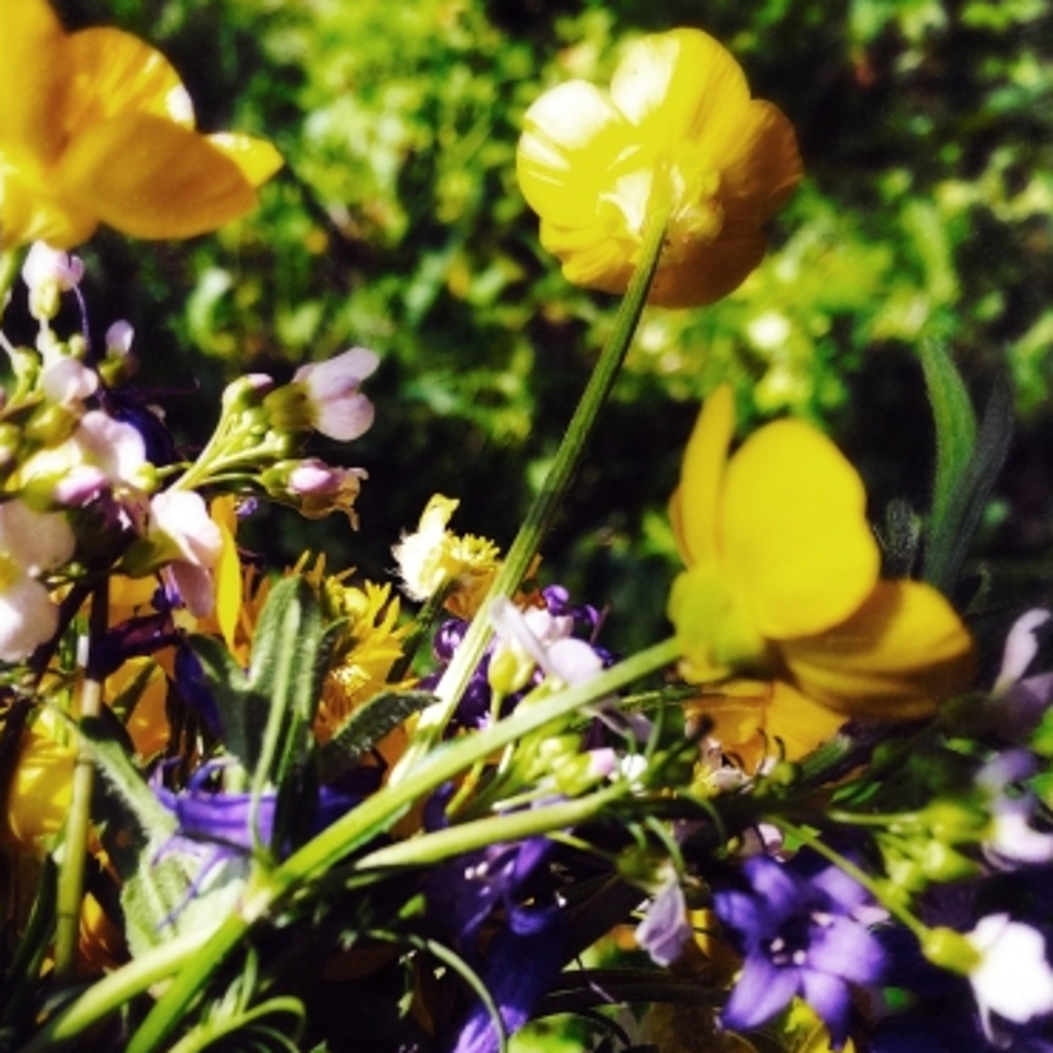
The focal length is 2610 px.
[INFO] estimated width of the green leaf at (960, 463): 0.2 inches
[INFO] the bouquet of wildflowers z-depth: 7.9 inches
[INFO] the yellow petal at (797, 532) span: 0.7 inches
